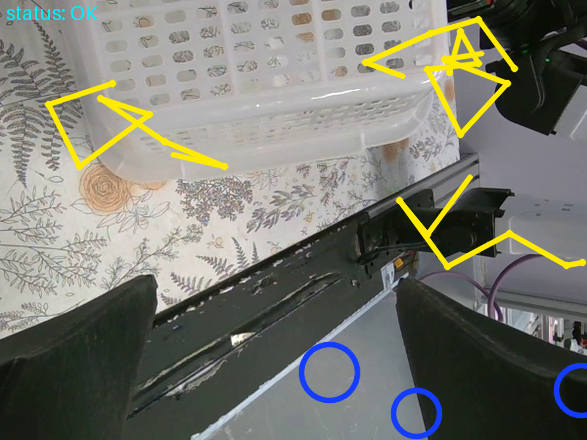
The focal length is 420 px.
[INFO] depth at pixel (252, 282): 42.8 cm
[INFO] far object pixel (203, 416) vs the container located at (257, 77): pixel (203, 416)
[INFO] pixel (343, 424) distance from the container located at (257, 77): 48.7 cm
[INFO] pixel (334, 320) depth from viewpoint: 52.5 cm
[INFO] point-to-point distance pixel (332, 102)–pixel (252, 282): 24.5 cm
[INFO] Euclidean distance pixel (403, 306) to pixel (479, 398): 5.4 cm
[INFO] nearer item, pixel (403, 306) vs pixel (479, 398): pixel (479, 398)
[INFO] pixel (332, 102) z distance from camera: 22.9 cm
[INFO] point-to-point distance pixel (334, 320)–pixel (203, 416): 20.2 cm
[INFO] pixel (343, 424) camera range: 55.2 cm
